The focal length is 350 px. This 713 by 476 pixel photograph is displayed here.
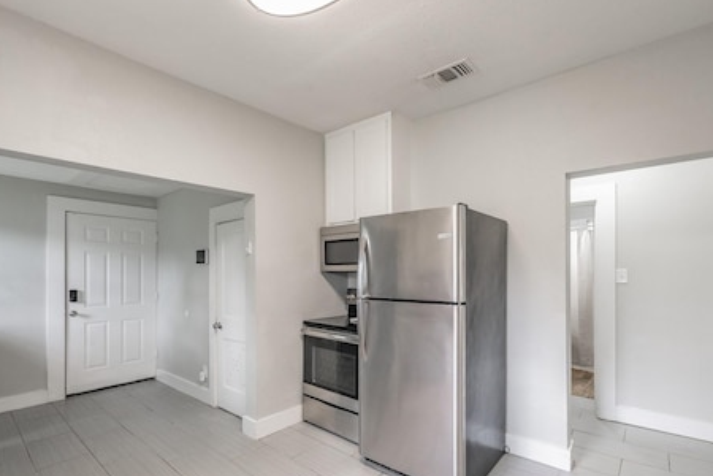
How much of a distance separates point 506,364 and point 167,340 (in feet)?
12.6

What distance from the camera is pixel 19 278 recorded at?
351 centimetres

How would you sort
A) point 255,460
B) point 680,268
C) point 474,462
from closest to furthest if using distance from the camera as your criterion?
point 474,462 → point 255,460 → point 680,268

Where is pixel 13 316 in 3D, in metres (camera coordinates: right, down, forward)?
(-3.43, 0.81, 3.43)

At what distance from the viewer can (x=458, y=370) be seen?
74.3 inches

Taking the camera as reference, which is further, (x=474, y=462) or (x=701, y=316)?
(x=701, y=316)

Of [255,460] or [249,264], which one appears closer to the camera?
[255,460]

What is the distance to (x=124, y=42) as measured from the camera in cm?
208

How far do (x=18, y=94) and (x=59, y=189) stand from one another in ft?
8.45

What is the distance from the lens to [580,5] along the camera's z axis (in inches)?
71.1

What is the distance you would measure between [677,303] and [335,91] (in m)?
3.19

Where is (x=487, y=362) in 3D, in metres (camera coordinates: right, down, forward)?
(0.84, 0.81, 2.14)

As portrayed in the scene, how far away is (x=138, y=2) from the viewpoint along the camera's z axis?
180cm

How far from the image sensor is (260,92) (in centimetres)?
265

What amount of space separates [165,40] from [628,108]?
274 cm

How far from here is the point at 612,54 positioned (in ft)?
7.23

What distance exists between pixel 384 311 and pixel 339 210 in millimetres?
1267

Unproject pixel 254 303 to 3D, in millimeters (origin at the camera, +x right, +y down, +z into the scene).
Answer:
(-826, 551, 2767)

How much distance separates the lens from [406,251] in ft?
7.03

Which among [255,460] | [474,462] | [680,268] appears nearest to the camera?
[474,462]

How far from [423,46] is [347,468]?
2700mm

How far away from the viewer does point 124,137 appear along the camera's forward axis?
2.14 metres
